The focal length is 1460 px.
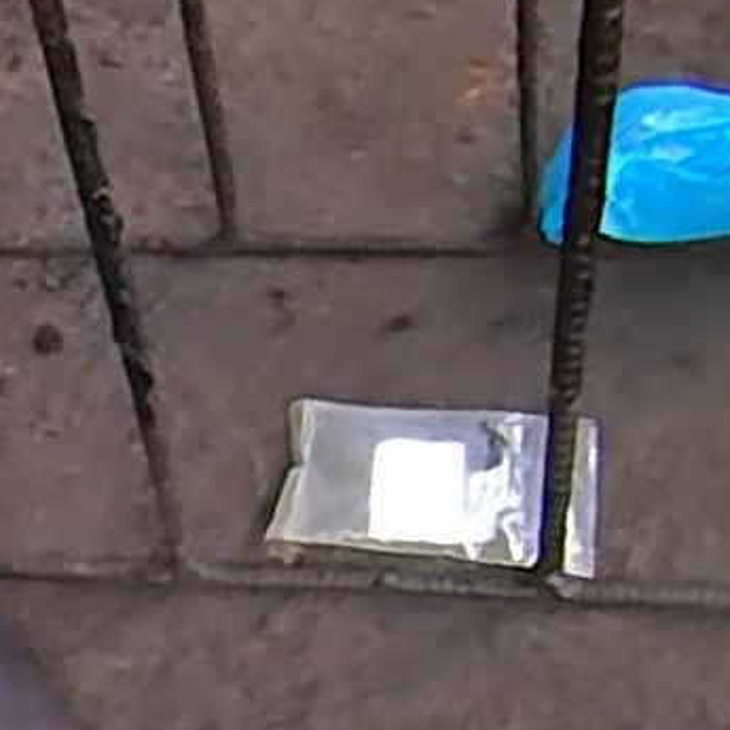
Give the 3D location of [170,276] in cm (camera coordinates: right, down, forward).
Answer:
(-11.3, -5.2, 85.2)

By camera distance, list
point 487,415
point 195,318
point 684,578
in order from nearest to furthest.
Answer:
point 684,578
point 487,415
point 195,318

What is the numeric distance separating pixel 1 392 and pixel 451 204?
0.947ft

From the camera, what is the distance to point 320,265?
0.850 m

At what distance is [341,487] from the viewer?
0.711 m

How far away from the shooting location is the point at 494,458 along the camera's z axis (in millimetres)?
738

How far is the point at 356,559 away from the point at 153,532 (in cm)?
10.3

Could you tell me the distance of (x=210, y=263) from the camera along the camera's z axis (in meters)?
0.857

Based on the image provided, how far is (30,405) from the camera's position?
78.6cm

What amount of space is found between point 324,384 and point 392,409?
1.91 inches

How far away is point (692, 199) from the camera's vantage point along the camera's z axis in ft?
2.652

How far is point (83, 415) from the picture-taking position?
2.551 feet

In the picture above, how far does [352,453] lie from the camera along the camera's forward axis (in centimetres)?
73.1

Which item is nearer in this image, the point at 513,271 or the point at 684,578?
the point at 684,578

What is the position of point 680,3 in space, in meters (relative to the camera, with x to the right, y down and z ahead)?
(0.212, -0.243, 1.037)

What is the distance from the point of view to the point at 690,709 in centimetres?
63.9

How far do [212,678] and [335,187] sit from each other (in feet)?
1.166

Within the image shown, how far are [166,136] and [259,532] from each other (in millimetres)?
336

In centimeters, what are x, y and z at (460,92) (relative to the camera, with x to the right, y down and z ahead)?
(6.0, -17.5, 97.0)

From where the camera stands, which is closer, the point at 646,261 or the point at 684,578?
the point at 684,578

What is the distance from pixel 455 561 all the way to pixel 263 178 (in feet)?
1.040

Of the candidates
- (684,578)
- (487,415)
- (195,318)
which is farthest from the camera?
(195,318)
